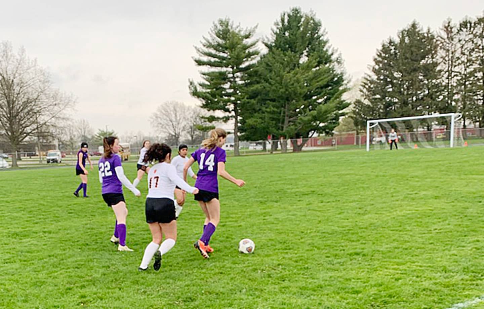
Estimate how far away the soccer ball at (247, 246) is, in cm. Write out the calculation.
Edge pixels: (238, 245), (255, 245)
Physical span ≈ 25.7 cm
Apparent span = 255 − 238 = 17 px
Focal length ≈ 360 px
Depth = focal length × physical span ÷ apparent span = 360 × 25.7 ÷ 17 = 544.2 cm
